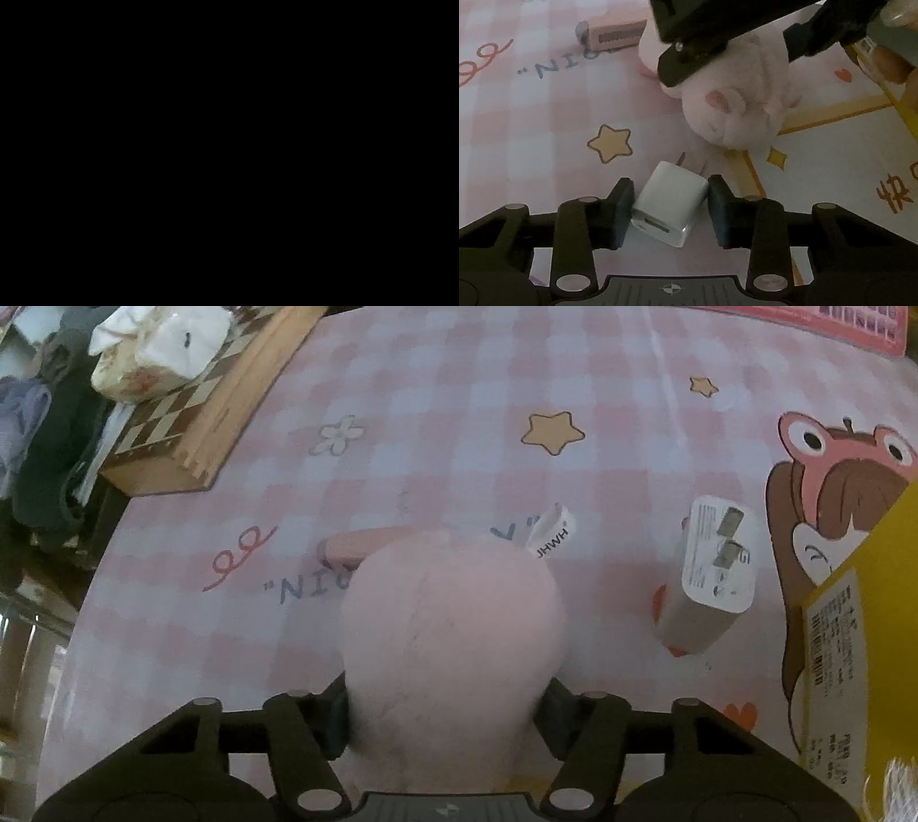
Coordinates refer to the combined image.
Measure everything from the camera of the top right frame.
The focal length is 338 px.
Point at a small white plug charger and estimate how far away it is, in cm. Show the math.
Position in the image: (669, 208)
Opposite edges: (642, 190), (694, 215)
Span in the image = sqrt((694 - 642)^2 + (215 - 190)^2) = 58 px
Real span ≈ 2.4 cm
Depth = focal length * real span / span in the image = 338 * 2.4 / 58 = 14.0 cm
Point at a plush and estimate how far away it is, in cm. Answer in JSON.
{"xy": [740, 102], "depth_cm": 15.0}
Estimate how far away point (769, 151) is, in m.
0.20
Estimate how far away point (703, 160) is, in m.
0.19
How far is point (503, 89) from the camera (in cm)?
20.9
